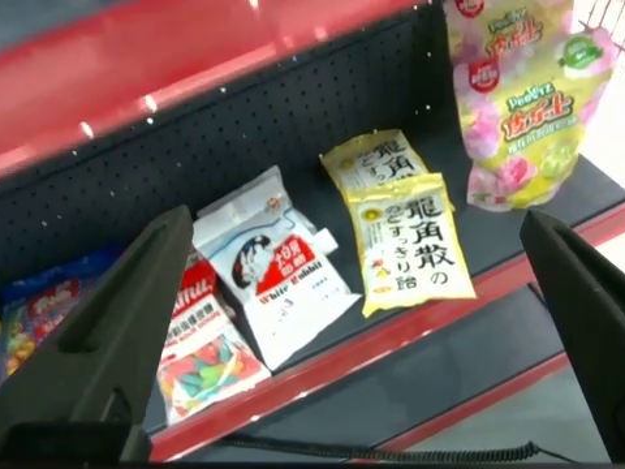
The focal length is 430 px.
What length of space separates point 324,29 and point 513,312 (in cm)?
84.2

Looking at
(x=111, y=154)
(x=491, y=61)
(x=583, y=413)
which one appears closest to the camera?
(x=491, y=61)

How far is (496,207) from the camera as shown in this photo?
22.28 inches

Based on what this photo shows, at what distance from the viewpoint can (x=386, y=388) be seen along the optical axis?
0.845 metres

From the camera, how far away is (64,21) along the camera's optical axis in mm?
167

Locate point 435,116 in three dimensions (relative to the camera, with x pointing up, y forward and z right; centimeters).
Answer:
(18.8, 68.6, 19.7)

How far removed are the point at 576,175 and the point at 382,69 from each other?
307 mm

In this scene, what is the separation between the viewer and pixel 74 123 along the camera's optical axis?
18.0cm

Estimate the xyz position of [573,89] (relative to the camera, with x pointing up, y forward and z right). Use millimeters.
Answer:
(159, 463, 286)

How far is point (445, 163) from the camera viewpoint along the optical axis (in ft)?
2.055

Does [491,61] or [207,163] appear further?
[207,163]

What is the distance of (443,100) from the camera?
68.5cm

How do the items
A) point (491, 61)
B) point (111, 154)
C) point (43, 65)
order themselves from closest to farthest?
point (43, 65), point (491, 61), point (111, 154)

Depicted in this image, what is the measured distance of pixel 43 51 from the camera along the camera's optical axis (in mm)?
167

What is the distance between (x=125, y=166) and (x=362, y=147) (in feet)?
1.096

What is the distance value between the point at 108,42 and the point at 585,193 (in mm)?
589

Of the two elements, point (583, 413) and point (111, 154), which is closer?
point (111, 154)

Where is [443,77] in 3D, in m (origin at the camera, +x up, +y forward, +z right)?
(0.240, 0.658, 0.201)

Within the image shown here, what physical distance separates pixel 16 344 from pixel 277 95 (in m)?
0.469

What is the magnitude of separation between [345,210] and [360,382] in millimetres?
421

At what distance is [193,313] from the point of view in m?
0.525

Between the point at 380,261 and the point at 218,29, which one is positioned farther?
the point at 380,261

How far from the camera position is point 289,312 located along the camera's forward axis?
0.520 metres
